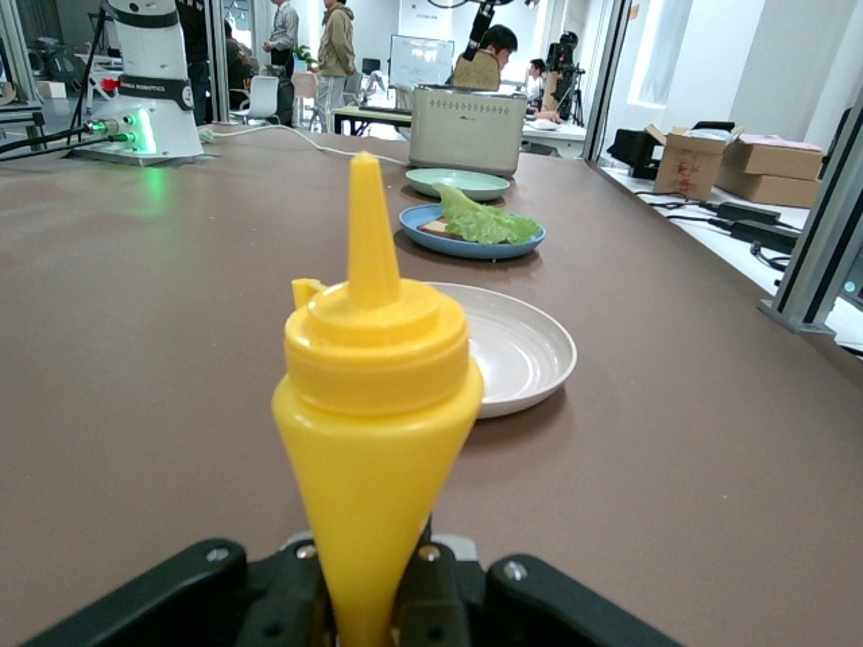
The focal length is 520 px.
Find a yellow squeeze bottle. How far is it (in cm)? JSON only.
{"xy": [379, 396], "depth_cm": 8.9}
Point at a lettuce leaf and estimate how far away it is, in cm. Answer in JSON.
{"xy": [480, 223], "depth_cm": 64.6}
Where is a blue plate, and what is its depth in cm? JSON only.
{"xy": [414, 216], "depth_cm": 72.8}
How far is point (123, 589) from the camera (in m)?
0.10
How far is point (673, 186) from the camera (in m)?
1.26
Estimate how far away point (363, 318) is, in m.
0.09
